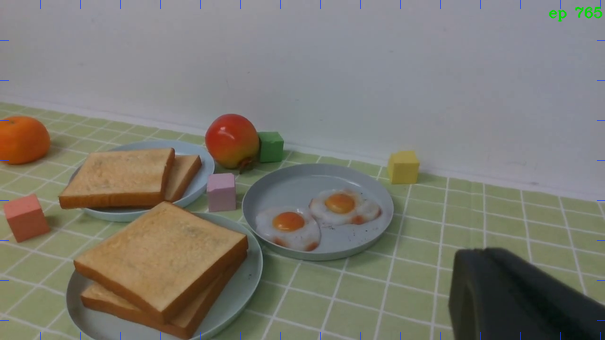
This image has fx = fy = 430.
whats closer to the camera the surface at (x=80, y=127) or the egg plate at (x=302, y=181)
the egg plate at (x=302, y=181)

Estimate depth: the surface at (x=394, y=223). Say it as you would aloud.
fifty-three centimetres

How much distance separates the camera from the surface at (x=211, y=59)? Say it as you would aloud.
sixty-seven centimetres

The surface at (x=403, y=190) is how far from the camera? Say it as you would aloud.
sixty centimetres

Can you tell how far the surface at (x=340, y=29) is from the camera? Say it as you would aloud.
fifty-eight centimetres

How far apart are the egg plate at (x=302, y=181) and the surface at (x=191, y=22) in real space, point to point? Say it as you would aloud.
thirty centimetres

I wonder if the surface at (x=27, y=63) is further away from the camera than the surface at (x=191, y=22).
yes

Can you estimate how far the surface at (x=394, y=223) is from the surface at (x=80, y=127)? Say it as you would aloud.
fifty-nine centimetres

